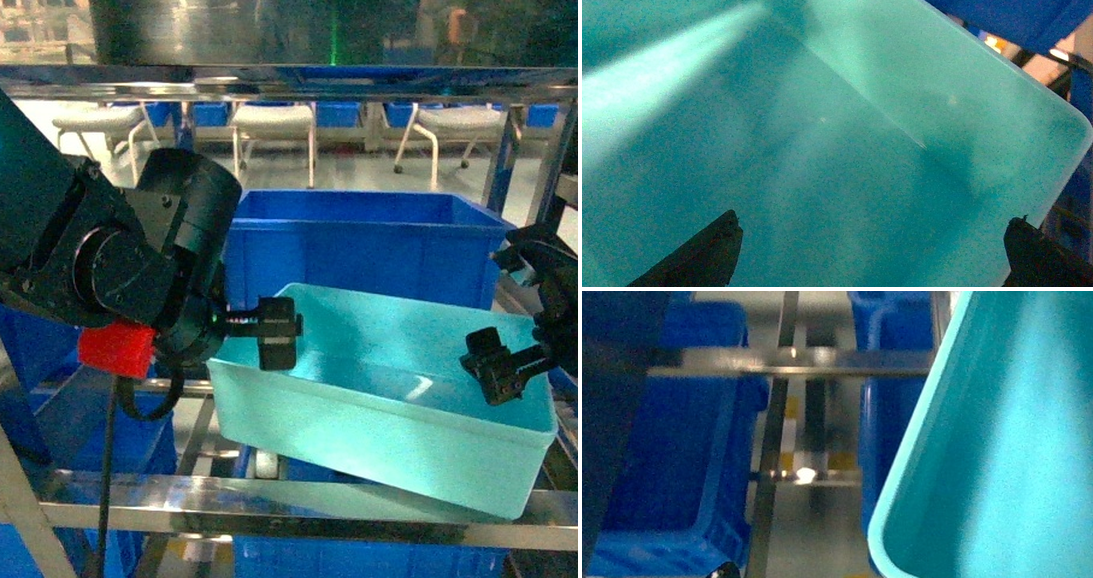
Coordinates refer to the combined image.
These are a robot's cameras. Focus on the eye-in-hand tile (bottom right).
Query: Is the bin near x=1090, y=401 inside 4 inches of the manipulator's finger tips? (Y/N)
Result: N.
